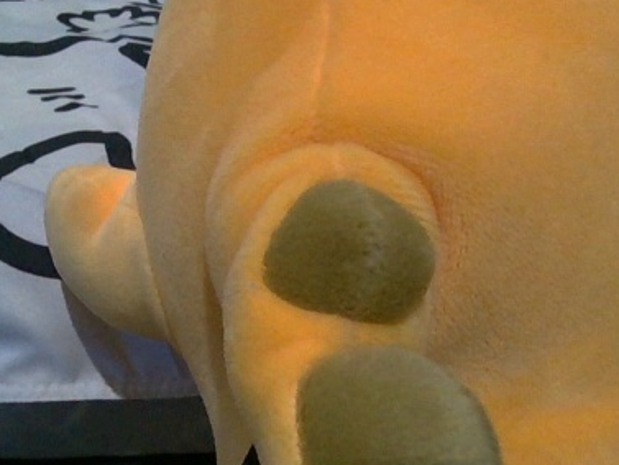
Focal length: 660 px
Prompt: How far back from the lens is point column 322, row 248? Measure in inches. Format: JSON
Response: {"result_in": 2.7}

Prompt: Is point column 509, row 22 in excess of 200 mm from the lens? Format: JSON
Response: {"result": false}

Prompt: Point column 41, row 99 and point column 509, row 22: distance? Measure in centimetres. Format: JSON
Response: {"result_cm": 22.2}

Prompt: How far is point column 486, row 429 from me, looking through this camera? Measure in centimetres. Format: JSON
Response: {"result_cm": 6.3}

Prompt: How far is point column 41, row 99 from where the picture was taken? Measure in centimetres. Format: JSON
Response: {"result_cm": 26.8}

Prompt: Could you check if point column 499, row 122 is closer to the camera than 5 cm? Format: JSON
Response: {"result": false}

